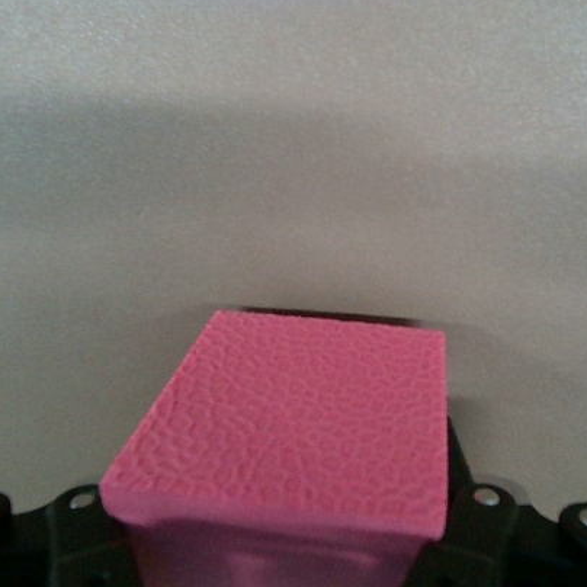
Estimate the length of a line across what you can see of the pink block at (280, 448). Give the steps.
Real span ≈ 6.1 cm
Opposite edges: (124, 448), (446, 448)
Apparent span = 446 - 124 = 322 px
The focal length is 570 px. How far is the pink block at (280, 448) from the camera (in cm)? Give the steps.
Depth = focal length · real span / apparent span = 570 · 6.1 / 322 = 10.8 cm
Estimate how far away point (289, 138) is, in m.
0.14
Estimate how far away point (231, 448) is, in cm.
10.5
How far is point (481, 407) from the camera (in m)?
0.16
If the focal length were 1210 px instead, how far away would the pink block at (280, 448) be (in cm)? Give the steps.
Depth = focal length · real span / apparent span = 1210 · 6.1 / 322 = 22.9 cm
